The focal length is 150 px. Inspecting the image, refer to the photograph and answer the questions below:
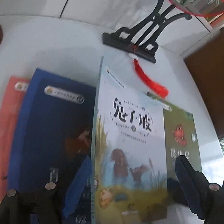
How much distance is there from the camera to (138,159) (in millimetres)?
199

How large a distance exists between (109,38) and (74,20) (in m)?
0.100

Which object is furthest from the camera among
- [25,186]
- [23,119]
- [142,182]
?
[142,182]

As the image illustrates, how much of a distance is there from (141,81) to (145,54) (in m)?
0.094

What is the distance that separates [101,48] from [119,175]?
250mm

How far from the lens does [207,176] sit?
0.983ft

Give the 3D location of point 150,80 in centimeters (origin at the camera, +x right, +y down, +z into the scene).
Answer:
(8.7, -7.2, 32.2)

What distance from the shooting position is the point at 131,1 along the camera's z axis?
28.0cm

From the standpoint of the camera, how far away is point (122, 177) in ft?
0.564

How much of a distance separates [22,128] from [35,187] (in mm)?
66

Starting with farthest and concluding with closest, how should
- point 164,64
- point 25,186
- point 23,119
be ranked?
1. point 164,64
2. point 23,119
3. point 25,186

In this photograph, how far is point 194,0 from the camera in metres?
0.206

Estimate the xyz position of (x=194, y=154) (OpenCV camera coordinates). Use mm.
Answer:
(192, 101, 294)

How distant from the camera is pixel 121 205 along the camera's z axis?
15.4cm

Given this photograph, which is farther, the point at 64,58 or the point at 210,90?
the point at 210,90

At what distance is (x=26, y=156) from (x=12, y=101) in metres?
0.070

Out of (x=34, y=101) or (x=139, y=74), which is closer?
(x=34, y=101)

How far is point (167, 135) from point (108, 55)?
0.206 meters

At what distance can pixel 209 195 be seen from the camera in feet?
0.186

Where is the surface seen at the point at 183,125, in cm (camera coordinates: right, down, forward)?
(16.9, 3.1, 32.0)

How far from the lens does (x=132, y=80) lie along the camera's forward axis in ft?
0.979

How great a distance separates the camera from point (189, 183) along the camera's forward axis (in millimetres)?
74

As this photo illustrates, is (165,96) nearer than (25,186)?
No
